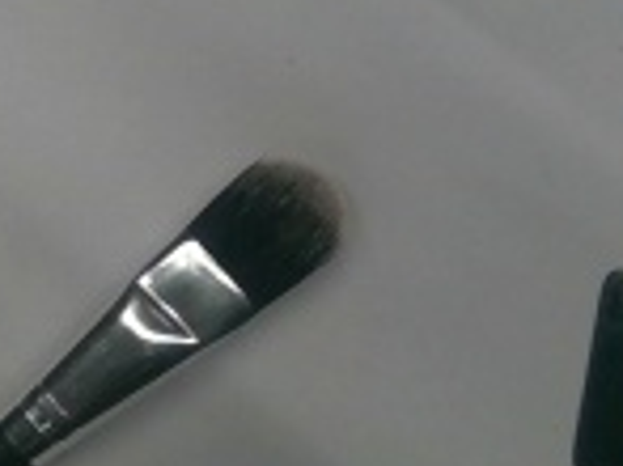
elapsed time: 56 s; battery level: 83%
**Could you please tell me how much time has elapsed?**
The elapsed time is 56 seconds.

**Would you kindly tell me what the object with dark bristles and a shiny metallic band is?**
A makeup brush

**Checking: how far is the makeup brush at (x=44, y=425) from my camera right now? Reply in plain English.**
Looks like 148 millimeters.

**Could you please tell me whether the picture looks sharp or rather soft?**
The picture looks rather soft and slightly blurry.

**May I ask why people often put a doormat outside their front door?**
It lets people wipe dirt and water off their shoes before coming inside.

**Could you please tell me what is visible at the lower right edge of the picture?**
Part of a dark object with a rounded top corner

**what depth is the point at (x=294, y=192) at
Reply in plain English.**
It's roughly 161 millimeters from the lens.

